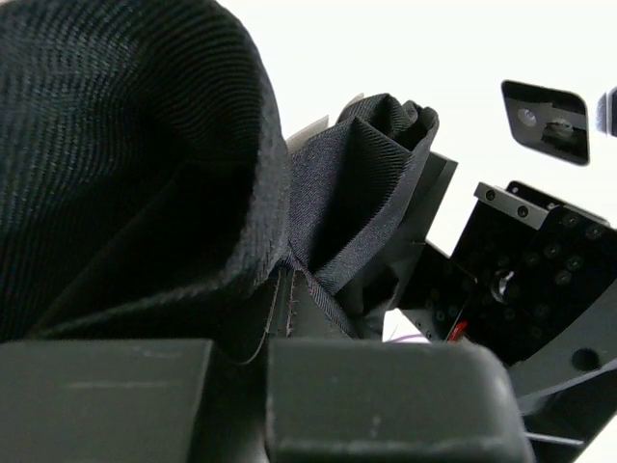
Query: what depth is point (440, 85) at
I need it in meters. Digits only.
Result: 0.236
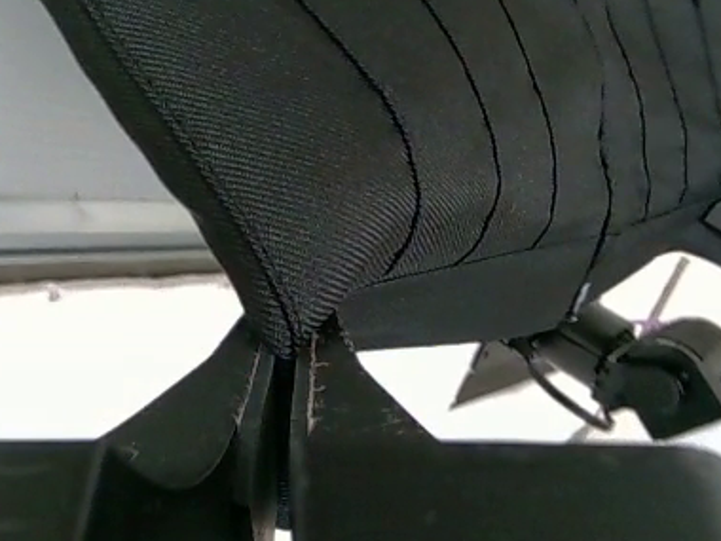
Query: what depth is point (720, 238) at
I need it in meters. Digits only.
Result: 0.386
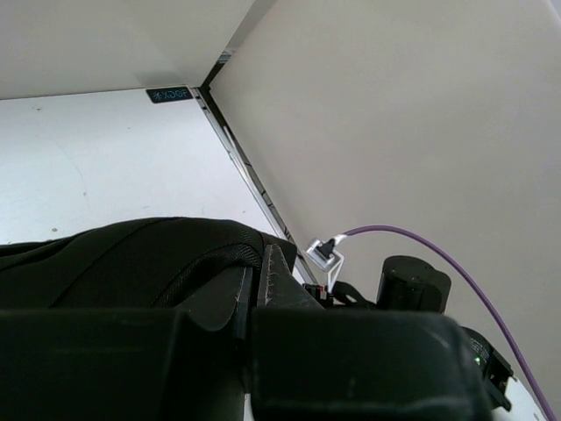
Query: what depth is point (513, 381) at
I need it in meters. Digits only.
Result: 0.359
